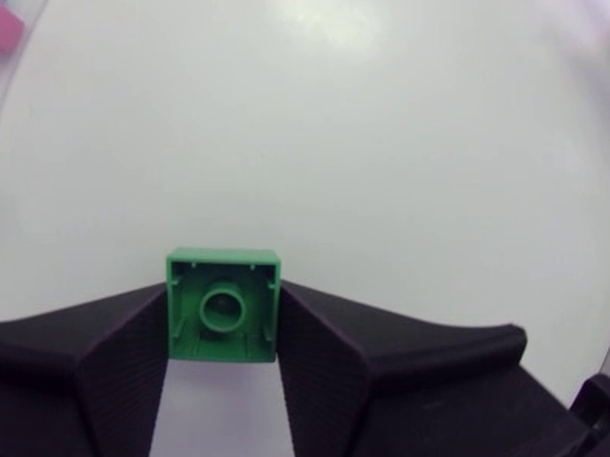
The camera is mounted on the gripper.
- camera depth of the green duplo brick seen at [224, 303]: 105 millimetres.
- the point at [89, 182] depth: 124 millimetres.
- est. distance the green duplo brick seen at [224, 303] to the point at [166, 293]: 20 millimetres.
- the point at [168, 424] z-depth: 135 millimetres.
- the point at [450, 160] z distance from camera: 149 millimetres.
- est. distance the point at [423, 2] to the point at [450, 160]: 84 millimetres.
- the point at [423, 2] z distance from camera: 145 millimetres.
